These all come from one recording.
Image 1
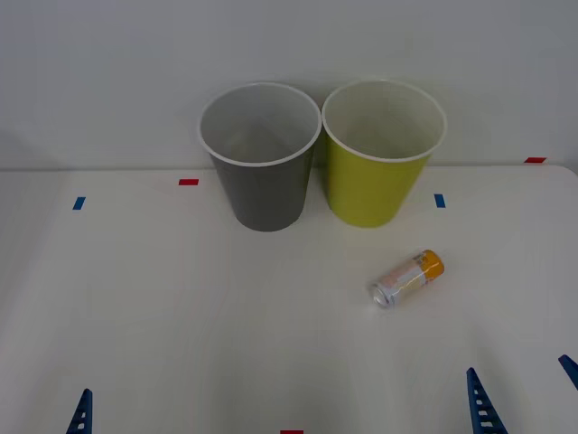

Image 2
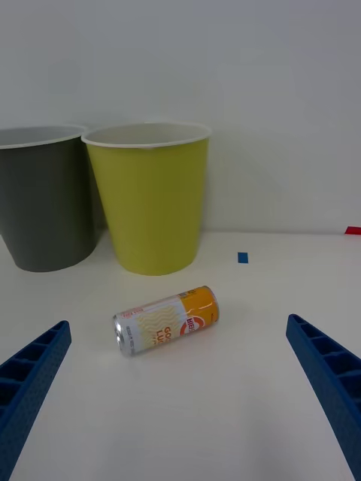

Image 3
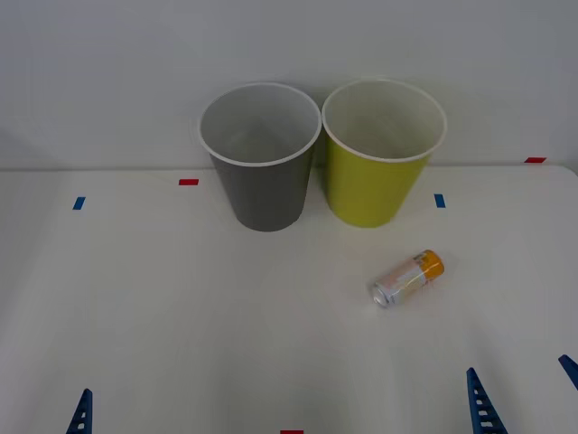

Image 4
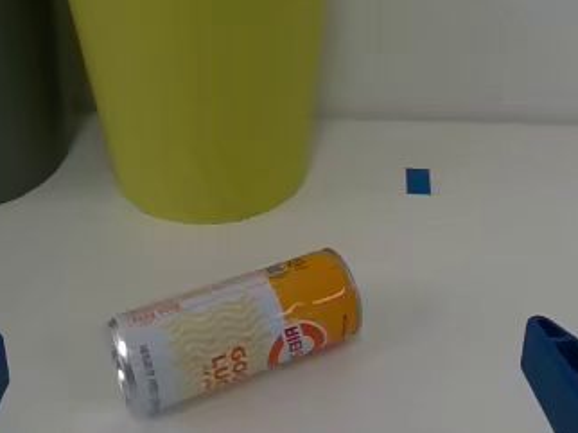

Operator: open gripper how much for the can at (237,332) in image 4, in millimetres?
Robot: 52
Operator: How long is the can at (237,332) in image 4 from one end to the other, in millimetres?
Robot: 135
